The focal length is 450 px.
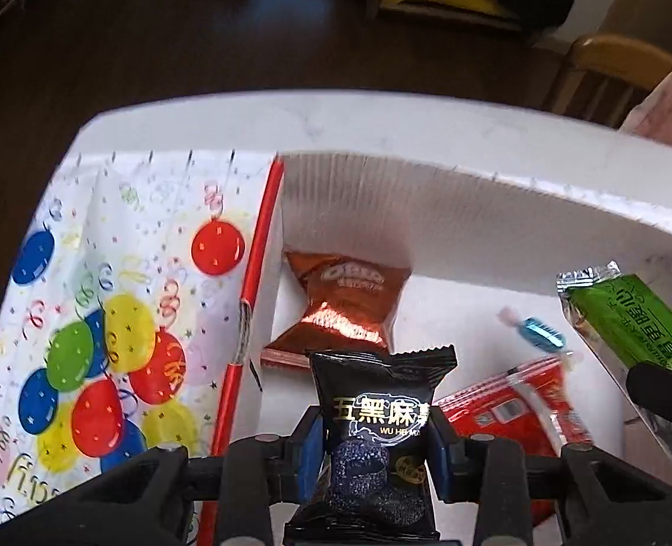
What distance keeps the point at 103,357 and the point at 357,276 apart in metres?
0.19

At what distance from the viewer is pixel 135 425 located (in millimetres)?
254

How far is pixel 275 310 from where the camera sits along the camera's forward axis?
30.5 centimetres

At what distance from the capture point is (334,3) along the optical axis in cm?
182.3

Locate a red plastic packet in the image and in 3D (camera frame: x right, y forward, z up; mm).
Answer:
[516,408], at (116, 260, -87)

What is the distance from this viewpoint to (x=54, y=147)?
134.2 cm

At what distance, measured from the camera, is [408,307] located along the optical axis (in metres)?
0.31

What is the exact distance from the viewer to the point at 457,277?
319 millimetres

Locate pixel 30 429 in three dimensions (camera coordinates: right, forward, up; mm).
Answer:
(-224, 251, -106)

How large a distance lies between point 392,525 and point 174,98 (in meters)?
1.65

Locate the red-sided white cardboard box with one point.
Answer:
(498,206)

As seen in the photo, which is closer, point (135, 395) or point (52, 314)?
point (135, 395)

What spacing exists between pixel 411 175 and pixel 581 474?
0.634ft

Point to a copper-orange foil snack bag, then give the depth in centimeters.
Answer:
(347, 307), 25.5 centimeters

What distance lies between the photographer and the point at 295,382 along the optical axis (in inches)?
11.11

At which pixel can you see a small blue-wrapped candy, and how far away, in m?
(543, 331), 0.298 m

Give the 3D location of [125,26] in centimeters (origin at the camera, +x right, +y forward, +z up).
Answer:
(-101.7, 171.3, 118.5)

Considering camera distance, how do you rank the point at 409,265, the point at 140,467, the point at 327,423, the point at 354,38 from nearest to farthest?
the point at 140,467 < the point at 327,423 < the point at 409,265 < the point at 354,38

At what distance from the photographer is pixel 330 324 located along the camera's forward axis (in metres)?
0.25

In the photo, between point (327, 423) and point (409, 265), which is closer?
point (327, 423)

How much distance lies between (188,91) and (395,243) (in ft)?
4.84
